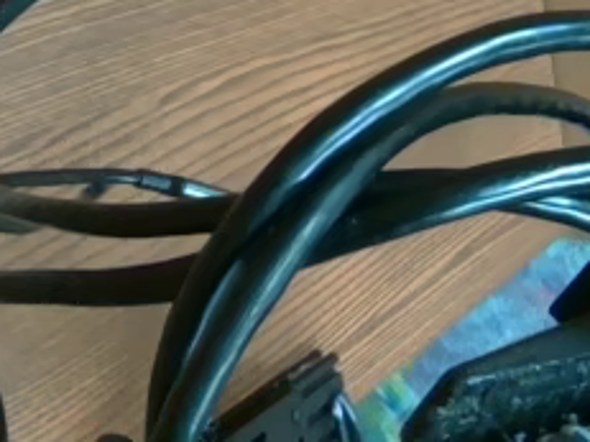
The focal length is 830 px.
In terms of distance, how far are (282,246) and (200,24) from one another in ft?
1.380

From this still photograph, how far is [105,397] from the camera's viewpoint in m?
0.457

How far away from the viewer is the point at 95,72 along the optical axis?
44.1 cm

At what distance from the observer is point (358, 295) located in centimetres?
62.6

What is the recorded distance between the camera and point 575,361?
4.77 inches

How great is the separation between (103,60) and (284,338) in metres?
0.228

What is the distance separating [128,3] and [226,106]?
0.093 meters

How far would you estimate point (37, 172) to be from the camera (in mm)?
416

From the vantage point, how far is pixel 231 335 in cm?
9.5

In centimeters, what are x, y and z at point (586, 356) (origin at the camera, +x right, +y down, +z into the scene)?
(3.9, 1.8, 12.2)

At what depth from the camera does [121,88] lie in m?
0.455

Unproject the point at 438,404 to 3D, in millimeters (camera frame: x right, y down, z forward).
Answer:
(18, 24, 112)

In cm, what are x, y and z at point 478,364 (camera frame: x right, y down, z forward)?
(2.4, 1.9, 11.6)

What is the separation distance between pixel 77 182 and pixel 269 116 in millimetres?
157

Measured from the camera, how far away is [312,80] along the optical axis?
0.576 meters

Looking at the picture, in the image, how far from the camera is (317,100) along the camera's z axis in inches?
22.87
